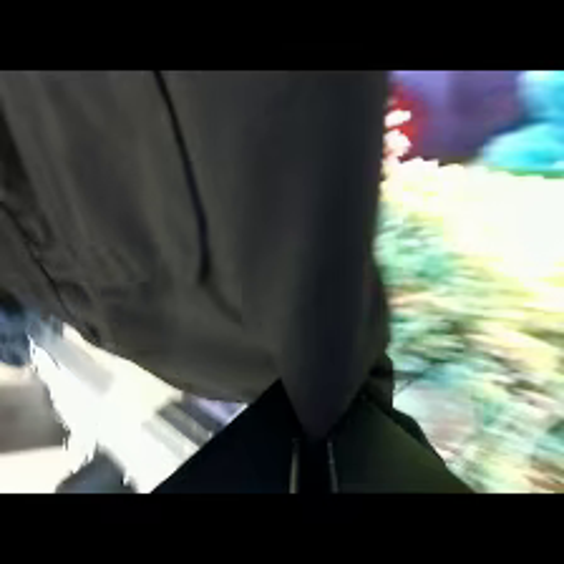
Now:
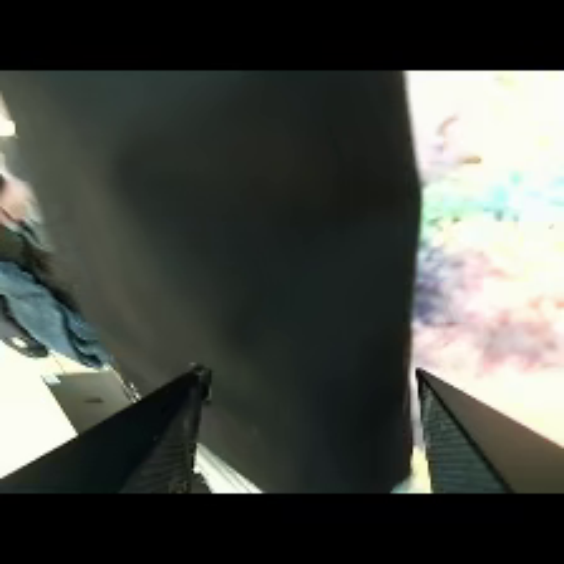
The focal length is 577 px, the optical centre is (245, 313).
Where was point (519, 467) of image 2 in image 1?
on the gripper
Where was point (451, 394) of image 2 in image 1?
on the gripper
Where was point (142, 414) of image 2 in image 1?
on the gripper
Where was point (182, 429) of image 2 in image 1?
on the gripper
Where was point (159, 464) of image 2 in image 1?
on the gripper
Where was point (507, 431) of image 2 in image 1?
on the gripper
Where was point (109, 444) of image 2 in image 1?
on the gripper
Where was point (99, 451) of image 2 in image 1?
on the gripper
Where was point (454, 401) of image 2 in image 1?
on the gripper
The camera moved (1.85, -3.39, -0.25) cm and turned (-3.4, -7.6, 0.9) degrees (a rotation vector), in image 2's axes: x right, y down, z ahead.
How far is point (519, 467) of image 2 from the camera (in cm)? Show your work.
In image 1: it moves with the camera, so can't triangulate
Estimated depth ≈ 10.6 cm
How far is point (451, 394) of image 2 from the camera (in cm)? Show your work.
In image 1: it moves with the camera, so can't triangulate
Estimated depth ≈ 14.1 cm
